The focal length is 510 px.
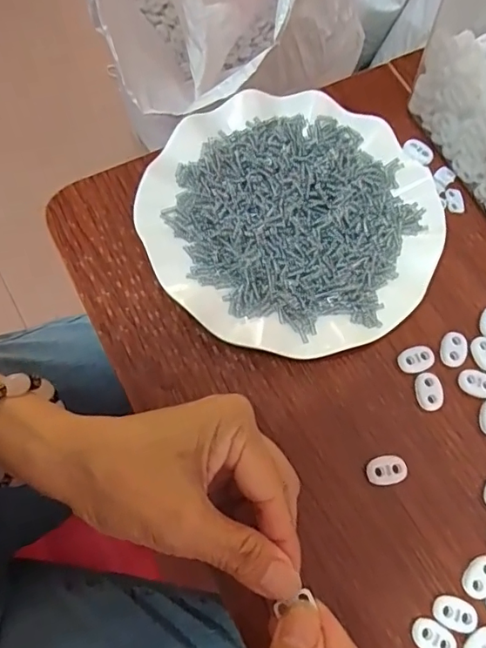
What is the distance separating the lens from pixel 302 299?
0.31 metres

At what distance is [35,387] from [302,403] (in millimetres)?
151

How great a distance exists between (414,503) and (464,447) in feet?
0.15

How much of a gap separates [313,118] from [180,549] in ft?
0.93

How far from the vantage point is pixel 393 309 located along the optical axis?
12.07 inches

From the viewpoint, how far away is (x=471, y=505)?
0.29 m

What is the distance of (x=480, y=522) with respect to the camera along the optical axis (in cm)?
28.8

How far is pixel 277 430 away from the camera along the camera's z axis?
306 millimetres

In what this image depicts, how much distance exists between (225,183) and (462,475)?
229 mm

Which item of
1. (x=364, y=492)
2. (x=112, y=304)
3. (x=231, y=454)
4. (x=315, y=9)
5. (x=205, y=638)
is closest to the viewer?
(x=231, y=454)

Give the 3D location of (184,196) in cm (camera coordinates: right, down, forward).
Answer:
(-3.8, -8.1, 32.7)

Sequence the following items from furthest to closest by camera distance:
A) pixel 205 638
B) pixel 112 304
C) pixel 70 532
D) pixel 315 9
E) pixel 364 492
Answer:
pixel 315 9 → pixel 70 532 → pixel 205 638 → pixel 112 304 → pixel 364 492

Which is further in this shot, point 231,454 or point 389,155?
point 389,155

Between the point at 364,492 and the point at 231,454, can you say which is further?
the point at 364,492

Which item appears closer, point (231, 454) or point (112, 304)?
point (231, 454)

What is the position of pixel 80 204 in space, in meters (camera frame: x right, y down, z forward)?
(-0.106, -0.078, 0.335)

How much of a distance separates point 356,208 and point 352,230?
0.63 inches

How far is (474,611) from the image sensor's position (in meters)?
0.27

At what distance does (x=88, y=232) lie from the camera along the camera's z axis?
0.33m

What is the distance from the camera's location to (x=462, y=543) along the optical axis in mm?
282

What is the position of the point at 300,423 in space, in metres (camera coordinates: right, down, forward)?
(0.034, 0.060, 0.307)

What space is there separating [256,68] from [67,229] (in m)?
0.23

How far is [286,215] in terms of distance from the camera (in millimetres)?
327
